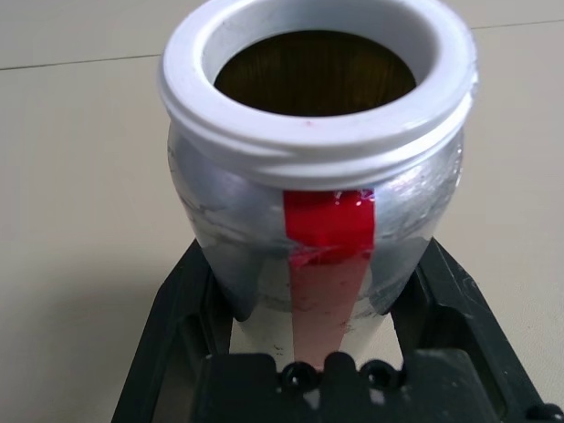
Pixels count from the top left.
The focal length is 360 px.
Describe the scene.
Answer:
A shiny silver container with a white rim and a red stripe is between the black fingers of a gripper. Behind it is a plain, pale beige surface with a thin dark line running across it.
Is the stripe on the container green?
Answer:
No, it's red.
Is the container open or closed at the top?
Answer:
It is open at the top, with no lid on it.
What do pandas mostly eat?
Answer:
Bamboo.
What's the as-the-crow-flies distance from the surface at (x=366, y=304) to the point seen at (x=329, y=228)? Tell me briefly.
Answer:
It comes to 3.0 cm.
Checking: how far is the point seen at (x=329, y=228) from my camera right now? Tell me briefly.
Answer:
5.5 cm from the camera.
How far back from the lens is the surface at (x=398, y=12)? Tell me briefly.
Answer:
The camera is 6.3 cm from the surface at (x=398, y=12).
